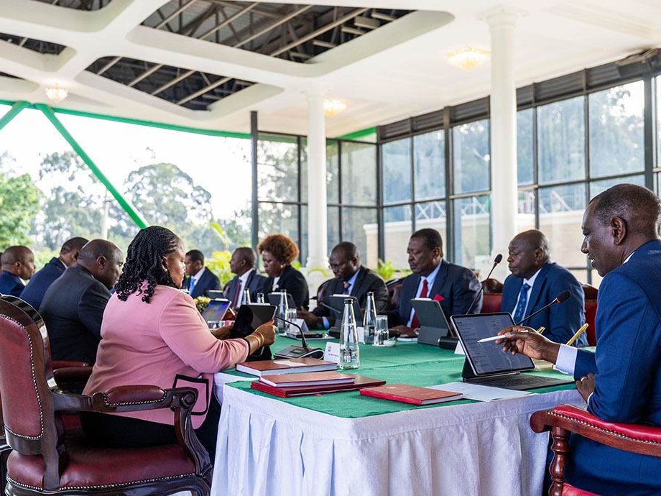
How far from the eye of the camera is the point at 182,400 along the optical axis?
7.87ft

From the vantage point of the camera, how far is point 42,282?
413cm

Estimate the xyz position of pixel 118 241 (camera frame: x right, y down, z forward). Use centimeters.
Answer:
(-504, -16, 1685)

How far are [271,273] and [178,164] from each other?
38.8 feet

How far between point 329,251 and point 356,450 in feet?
38.4

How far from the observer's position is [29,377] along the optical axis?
2227 millimetres

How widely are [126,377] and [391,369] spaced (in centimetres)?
101

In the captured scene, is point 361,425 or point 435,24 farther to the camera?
point 435,24

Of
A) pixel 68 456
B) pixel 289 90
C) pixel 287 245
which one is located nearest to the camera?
pixel 68 456

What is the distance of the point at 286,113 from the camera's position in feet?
42.5

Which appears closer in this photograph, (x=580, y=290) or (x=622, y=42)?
(x=580, y=290)

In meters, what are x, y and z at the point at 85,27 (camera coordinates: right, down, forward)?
(-2.89, -2.60, 8.41)

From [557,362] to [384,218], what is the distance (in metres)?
11.6

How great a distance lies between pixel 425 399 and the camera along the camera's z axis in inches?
79.4

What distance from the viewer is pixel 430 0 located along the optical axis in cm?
720

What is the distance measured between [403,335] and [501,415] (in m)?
1.75

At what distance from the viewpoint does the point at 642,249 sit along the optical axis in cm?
204

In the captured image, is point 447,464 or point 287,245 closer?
point 447,464

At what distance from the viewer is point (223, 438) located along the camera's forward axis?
2.46 meters

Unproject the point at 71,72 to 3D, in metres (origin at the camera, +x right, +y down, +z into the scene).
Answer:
(-3.73, -2.52, 10.27)

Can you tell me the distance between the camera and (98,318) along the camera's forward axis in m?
3.24

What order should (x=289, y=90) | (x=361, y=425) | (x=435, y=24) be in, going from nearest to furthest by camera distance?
(x=361, y=425), (x=435, y=24), (x=289, y=90)

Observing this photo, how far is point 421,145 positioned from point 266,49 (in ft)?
12.3
